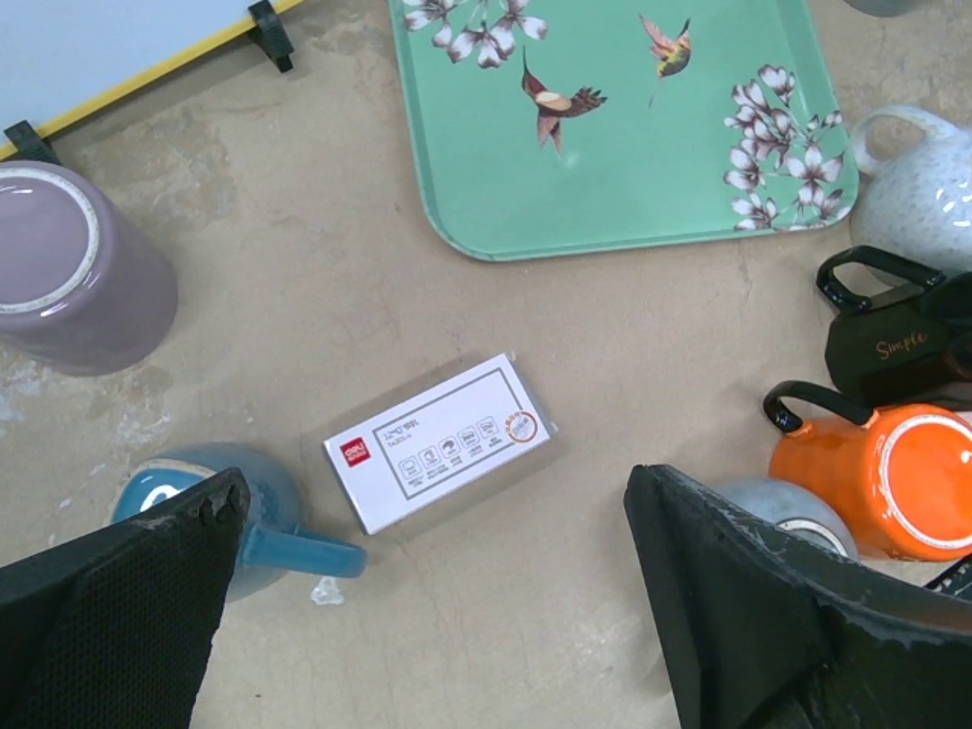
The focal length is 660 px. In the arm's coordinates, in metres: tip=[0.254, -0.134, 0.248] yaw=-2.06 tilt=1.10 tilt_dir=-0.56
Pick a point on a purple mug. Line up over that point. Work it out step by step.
Purple mug: pixel (38, 266)
Where the gripper would land: (413, 521)
Error right in the image ≈ -0.174 m
Error up in the image ≈ 0.105 m
Image right, in the arm's axes = (cos(yaw), sin(yaw)) = (cos(-2.06), sin(-2.06)) = (-0.470, -0.883)
Image up, in the arm's axes = (-sin(yaw), cos(yaw)) = (0.883, -0.470)
Move = error right × image right + error up × image up = -0.174 × (-0.470, -0.883) + 0.105 × (0.883, -0.470) = (0.174, 0.104) m
Goal = tip + move = (0.254, -0.134) + (0.174, 0.104) = (0.428, -0.030) m
Length of the move = √(0.174² + 0.104²) = 0.203 m
Already lined up (within 0.02 m)? 0.203 ≥ 0.02, so no
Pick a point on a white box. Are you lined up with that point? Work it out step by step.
White box: pixel (468, 426)
Where the gripper would land: (413, 521)
Error right in the image ≈ 0.027 m
Error up in the image ≈ 0.049 m
Image right, in the arm's axes = (cos(yaw), sin(yaw)) = (cos(-2.06), sin(-2.06)) = (-0.470, -0.883)
Image up, in the arm's axes = (-sin(yaw), cos(yaw)) = (0.883, -0.470)
Move = error right × image right + error up × image up = 0.027 × (-0.470, -0.883) + 0.049 × (0.883, -0.470) = (0.031, -0.047) m
Goal = tip + move = (0.254, -0.134) + (0.031, -0.047) = (0.285, -0.181) m
Length of the move = √(0.031² + (-0.047)²) = 0.056 m
Lined up (within 0.02 m)? 0.056 ≥ 0.02, so no
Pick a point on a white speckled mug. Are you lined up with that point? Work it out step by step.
White speckled mug: pixel (951, 211)
Where the gripper would land: (413, 521)
Error right in the image ≈ 0.312 m
Error up in the image ≈ 0.178 m
Image right, in the arm's axes = (cos(yaw), sin(yaw)) = (cos(-2.06), sin(-2.06)) = (-0.470, -0.883)
Image up, in the arm's axes = (-sin(yaw), cos(yaw)) = (0.883, -0.470)
Move = error right × image right + error up × image up = 0.312 × (-0.470, -0.883) + 0.178 × (0.883, -0.470) = (0.011, -0.359) m
Goal = tip + move = (0.254, -0.134) + (0.011, -0.359) = (0.265, -0.493) m
Length of the move = √(0.011² + (-0.359)²) = 0.359 m
Lined up (within 0.02 m)? 0.359 ≥ 0.02, so no
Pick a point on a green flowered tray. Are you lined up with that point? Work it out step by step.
Green flowered tray: pixel (620, 132)
Where the gripper would land: (413, 521)
Error right in the image ≈ 0.132 m
Error up in the image ≈ 0.260 m
Image right, in the arm's axes = (cos(yaw), sin(yaw)) = (cos(-2.06), sin(-2.06)) = (-0.470, -0.883)
Image up, in the arm's axes = (-sin(yaw), cos(yaw)) = (0.883, -0.470)
Move = error right × image right + error up × image up = 0.132 × (-0.470, -0.883) + 0.260 × (0.883, -0.470) = (0.168, -0.239) m
Goal = tip + move = (0.254, -0.134) + (0.168, -0.239) = (0.422, -0.373) m
Length of the move = √(0.168² + (-0.239)²) = 0.292 m
Lined up (within 0.02 m)? 0.292 ≥ 0.02, so no
